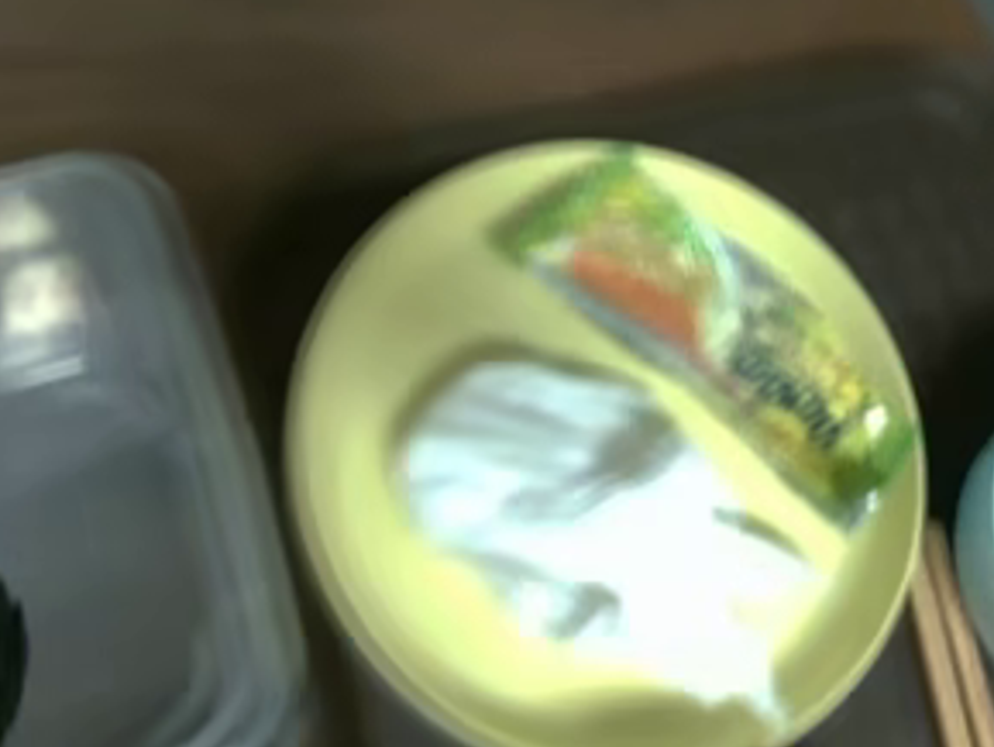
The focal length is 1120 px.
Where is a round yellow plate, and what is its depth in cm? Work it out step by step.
Pixel: (431, 301)
Endpoints: (344, 266), (813, 721)
Span in pixels = √((813 - 344)² + (721 - 266)²) = 653 px
Physical span ≈ 18.4 cm
Distance from the camera = focal length · physical span / span in pixels = 1120 · 18.4 / 653 = 31.6 cm
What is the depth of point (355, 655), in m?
0.30
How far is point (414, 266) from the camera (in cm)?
34.8
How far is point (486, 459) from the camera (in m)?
0.32
